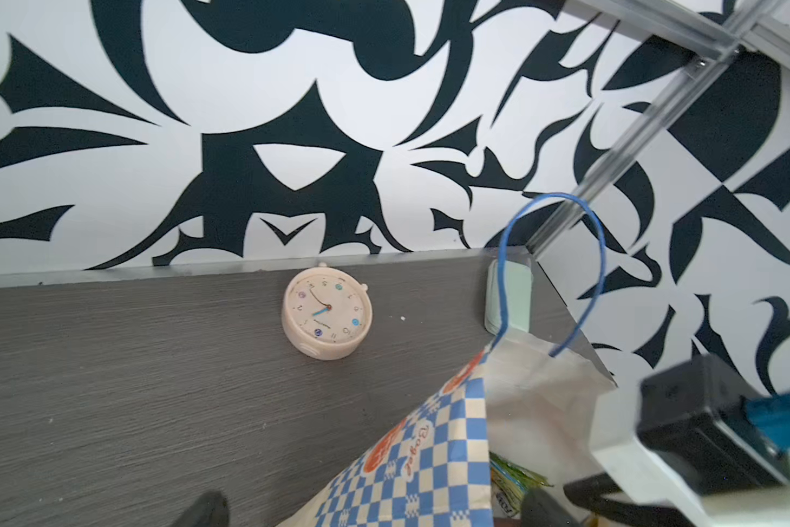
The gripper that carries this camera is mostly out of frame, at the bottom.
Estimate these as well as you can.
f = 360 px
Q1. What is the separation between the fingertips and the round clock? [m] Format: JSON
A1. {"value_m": 0.417}

